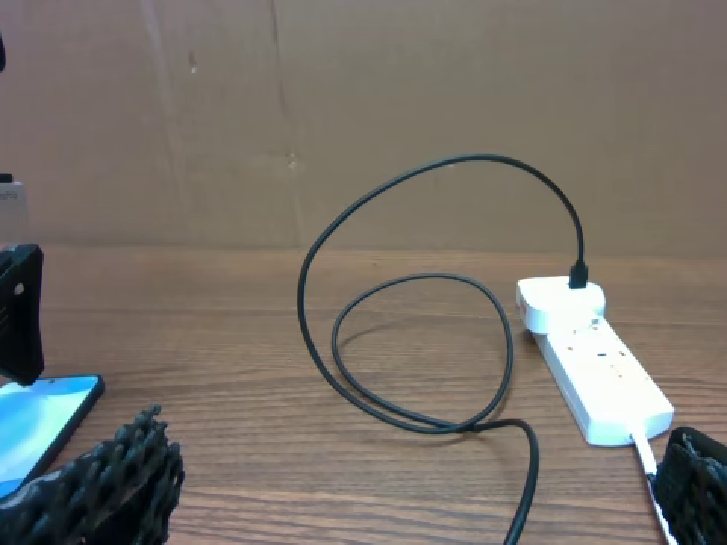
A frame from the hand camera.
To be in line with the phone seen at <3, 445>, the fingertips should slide 11.0 inches left.
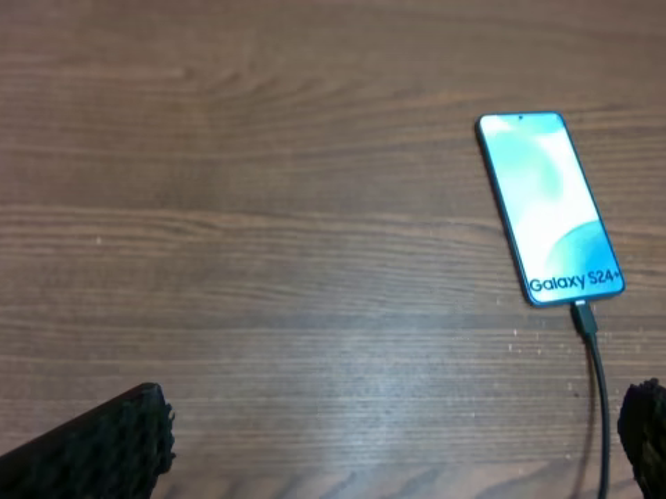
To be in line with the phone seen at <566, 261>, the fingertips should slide 5.0 inches right.
